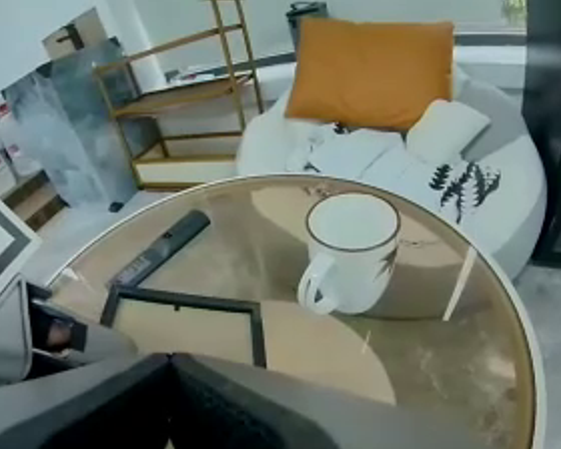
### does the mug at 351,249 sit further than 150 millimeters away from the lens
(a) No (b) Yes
(b) Yes

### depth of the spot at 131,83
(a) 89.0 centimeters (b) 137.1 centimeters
(b) 137.1 centimeters

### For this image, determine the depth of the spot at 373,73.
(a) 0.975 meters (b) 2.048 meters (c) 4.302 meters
(a) 0.975 meters

